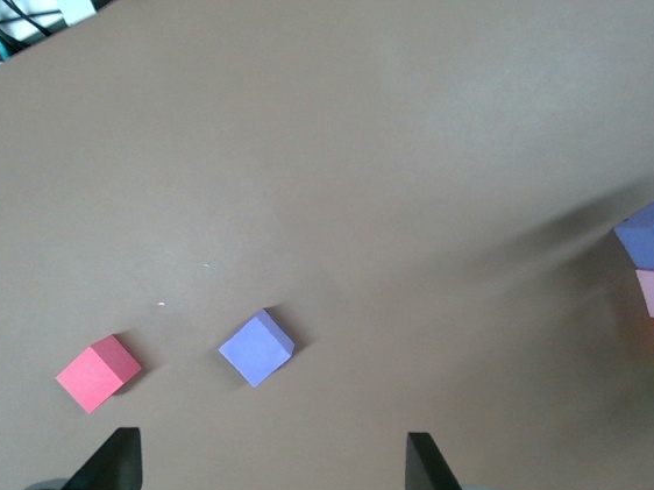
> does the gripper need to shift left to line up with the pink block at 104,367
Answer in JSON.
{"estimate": true}
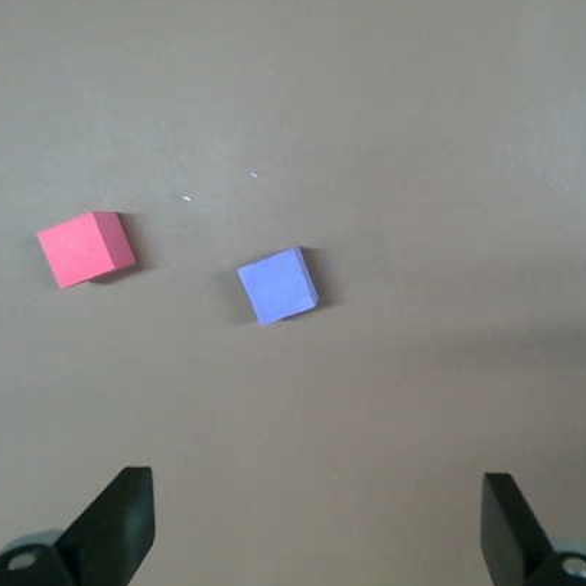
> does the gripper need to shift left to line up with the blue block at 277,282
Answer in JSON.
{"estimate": true}
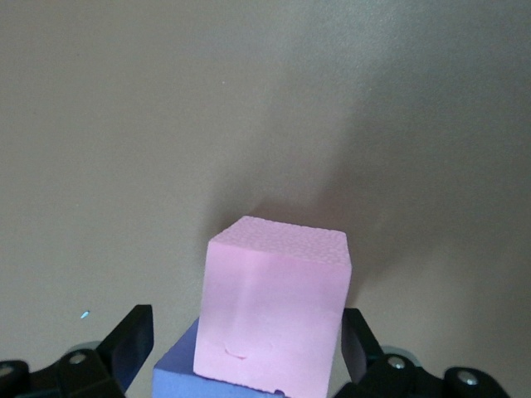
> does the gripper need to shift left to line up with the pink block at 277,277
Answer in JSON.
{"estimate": false}
